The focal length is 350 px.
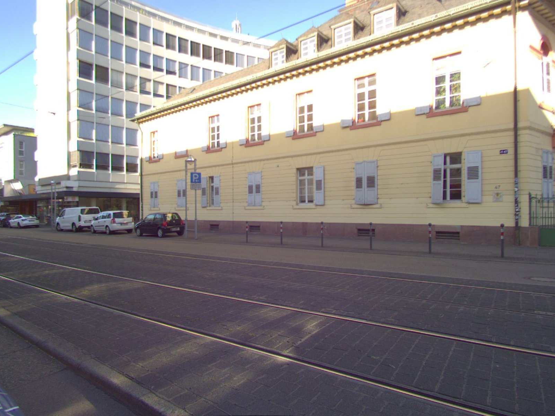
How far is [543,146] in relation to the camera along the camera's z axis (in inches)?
553

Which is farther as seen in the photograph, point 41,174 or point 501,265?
point 41,174

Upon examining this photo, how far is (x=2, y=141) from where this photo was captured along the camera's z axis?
167 ft

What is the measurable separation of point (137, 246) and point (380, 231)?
11.3 metres

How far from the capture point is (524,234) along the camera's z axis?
13.3 meters

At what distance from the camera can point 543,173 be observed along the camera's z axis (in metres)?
14.0

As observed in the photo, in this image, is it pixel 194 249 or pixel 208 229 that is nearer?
pixel 194 249

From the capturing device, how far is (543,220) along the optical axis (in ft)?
45.2

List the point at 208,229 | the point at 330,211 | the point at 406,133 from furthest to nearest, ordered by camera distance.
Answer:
the point at 208,229 → the point at 330,211 → the point at 406,133

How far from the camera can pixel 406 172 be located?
51.6 ft

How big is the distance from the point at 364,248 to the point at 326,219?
463 centimetres

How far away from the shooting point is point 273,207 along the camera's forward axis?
20.1 m

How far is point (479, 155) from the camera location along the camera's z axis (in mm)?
14040

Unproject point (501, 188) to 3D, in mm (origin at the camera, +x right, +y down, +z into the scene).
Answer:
(8507, -719, 13677)

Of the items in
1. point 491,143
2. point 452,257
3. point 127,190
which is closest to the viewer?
point 452,257

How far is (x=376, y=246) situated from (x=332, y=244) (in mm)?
1880

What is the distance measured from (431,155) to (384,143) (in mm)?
2119

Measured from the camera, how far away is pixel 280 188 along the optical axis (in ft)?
64.9

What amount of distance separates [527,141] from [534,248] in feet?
12.5

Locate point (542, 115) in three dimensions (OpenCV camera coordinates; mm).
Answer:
(10258, -3482, 14007)

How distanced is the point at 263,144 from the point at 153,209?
11953 millimetres

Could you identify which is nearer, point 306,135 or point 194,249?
point 194,249

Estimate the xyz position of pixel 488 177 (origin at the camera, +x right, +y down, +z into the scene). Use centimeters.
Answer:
(818, -116, 1393)
